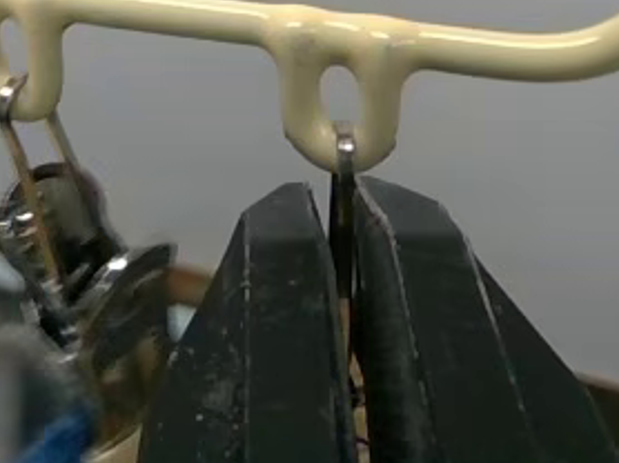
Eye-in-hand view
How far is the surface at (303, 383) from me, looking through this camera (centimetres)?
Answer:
6.8 cm
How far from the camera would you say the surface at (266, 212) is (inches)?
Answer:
3.5 in
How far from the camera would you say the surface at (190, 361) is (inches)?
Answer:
2.9 in
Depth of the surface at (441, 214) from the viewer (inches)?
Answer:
3.5 in
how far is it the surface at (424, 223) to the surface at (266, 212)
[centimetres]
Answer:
1.6 cm
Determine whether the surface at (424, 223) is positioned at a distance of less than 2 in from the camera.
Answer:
No
